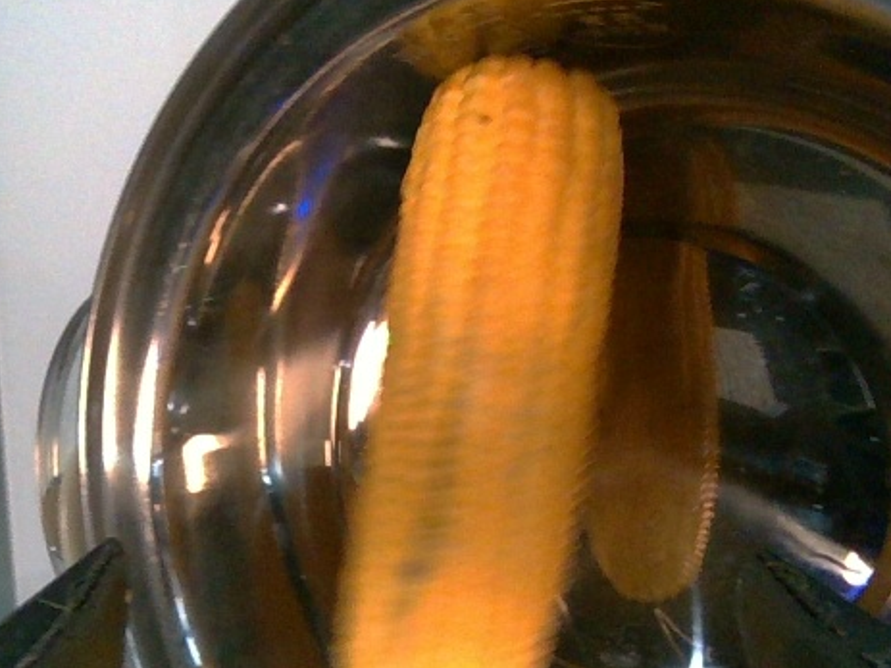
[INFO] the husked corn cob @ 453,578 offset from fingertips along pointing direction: 4.4 centimeters
